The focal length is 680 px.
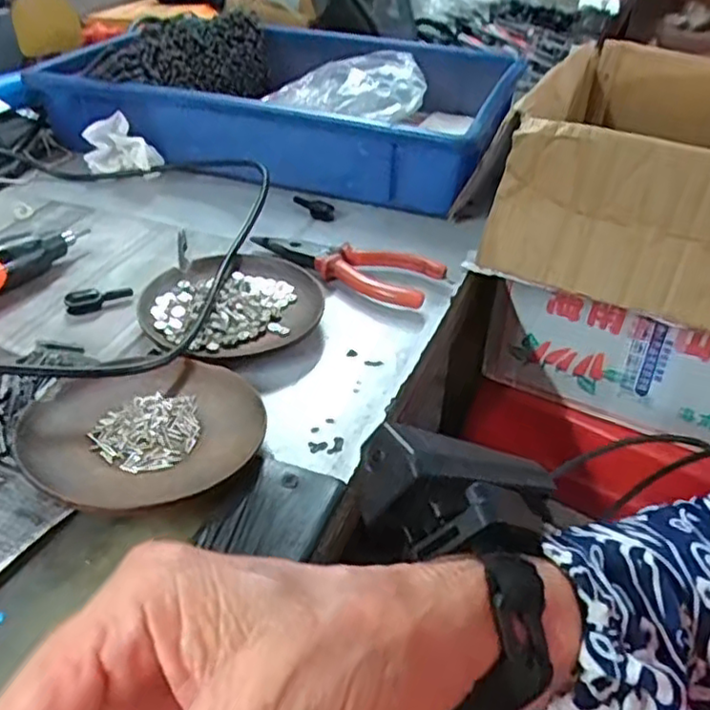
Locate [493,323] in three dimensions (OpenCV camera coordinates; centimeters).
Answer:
(11.8, -2.6, 57.5)

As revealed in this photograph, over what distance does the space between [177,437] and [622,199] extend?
31.9 cm

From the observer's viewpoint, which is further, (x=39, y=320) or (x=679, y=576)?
(x=39, y=320)

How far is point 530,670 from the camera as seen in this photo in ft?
0.64

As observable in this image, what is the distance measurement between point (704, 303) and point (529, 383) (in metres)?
0.19

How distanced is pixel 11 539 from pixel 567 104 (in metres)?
0.53

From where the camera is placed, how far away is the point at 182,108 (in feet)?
1.94

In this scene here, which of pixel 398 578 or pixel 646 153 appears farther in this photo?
pixel 646 153

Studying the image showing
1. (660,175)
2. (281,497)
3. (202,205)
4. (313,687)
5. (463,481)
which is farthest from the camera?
(202,205)

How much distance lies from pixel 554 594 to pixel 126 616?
13.3cm

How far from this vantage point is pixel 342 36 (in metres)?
0.77

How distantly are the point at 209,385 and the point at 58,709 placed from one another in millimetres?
230

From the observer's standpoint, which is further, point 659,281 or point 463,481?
point 659,281

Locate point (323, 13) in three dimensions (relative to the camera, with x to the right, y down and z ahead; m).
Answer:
(-0.039, -0.416, 0.825)

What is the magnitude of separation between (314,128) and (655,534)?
41.4 centimetres

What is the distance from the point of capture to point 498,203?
0.49m

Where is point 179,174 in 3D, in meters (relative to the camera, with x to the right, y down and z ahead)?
(-0.159, -0.164, 0.613)

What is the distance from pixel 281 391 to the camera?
391 millimetres

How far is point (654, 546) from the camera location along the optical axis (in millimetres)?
258

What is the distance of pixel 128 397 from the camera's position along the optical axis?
0.36 m

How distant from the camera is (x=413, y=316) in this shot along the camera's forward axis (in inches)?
17.73

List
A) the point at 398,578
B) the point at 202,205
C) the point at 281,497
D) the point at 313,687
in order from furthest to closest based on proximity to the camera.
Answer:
the point at 202,205 > the point at 281,497 > the point at 398,578 > the point at 313,687

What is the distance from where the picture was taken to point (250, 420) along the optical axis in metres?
0.35
